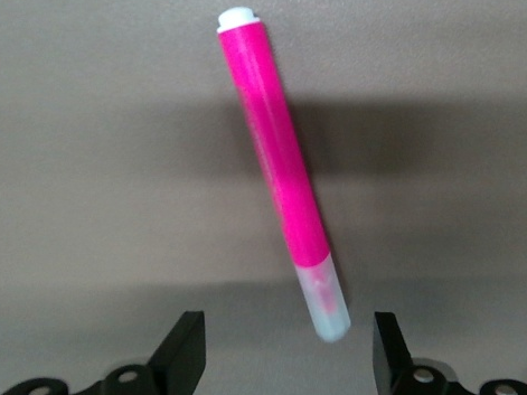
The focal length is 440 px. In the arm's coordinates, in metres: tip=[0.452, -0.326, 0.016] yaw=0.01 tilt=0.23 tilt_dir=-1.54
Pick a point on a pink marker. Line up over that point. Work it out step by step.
Pink marker: pixel (279, 181)
Where the gripper would land: (291, 298)
Offset right in the image ≈ -0.001 m
Offset up in the image ≈ 0.056 m
Image right, in the arm's axes = (cos(yaw), sin(yaw)) = (cos(0.01), sin(0.01)) = (1.000, 0.010)
Image up, in the arm's axes = (-sin(yaw), cos(yaw)) = (-0.010, 1.000)
Move = offset right × image right + offset up × image up = -0.001 × (1.000, 0.010) + 0.056 × (-0.010, 1.000) = (-0.002, 0.056) m
New position = tip + move = (0.452, -0.326) + (-0.002, 0.056) = (0.450, -0.270) m
Length of the move = √((-0.002)² + 0.056²) = 0.056 m
Lined up to begin with (within 0.02 m)? 0.056 ≥ 0.02, so no
